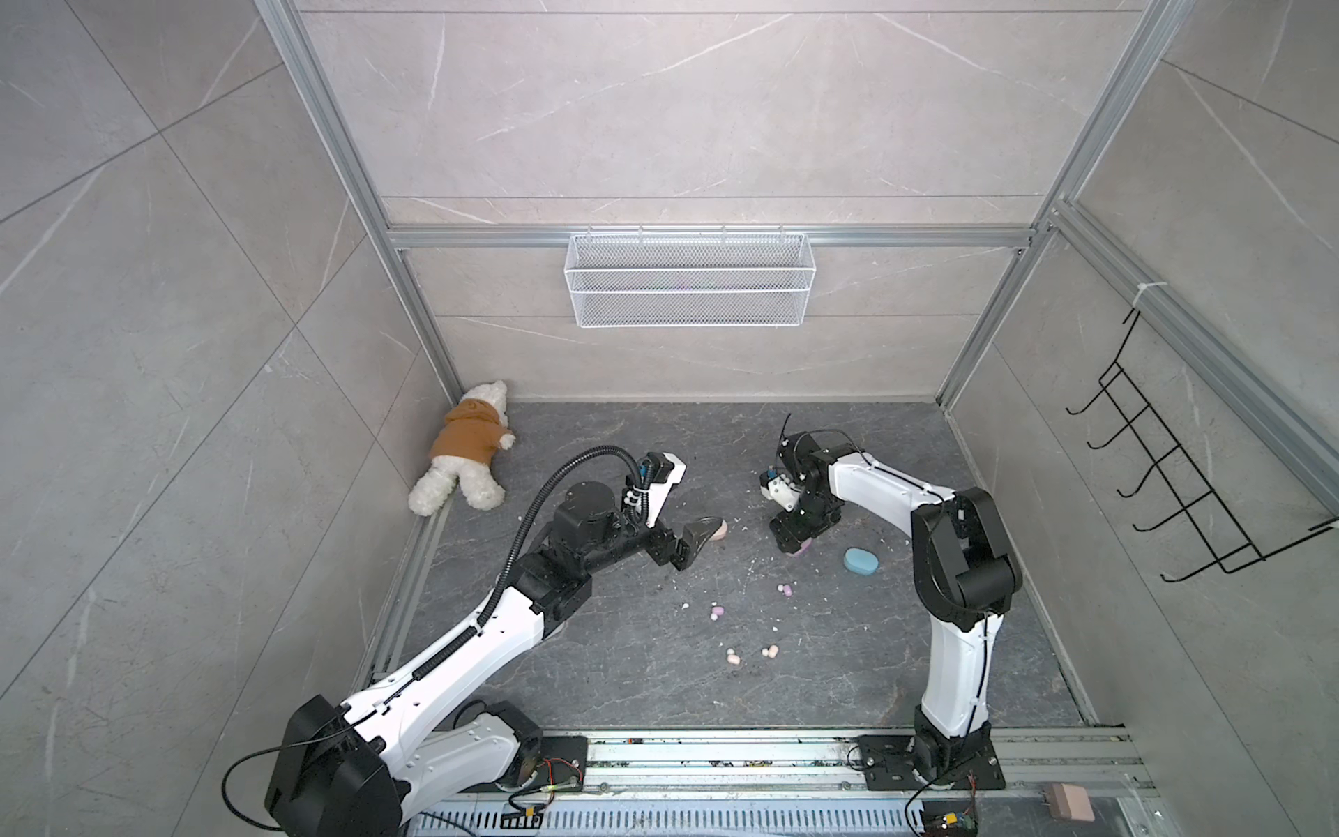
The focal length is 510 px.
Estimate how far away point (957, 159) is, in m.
0.854
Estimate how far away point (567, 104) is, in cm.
78.4
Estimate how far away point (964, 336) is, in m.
1.132
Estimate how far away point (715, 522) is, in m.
0.691
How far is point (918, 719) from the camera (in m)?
0.686
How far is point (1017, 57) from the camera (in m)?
0.743
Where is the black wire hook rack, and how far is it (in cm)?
(1116, 381), 78.5 cm
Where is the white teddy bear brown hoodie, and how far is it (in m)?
(471, 434), 1.070 m
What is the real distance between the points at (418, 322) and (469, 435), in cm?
25.5
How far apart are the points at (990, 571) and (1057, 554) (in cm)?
52.8
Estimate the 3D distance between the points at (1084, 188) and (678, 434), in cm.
86.2
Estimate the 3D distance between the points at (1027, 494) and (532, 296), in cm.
106.6
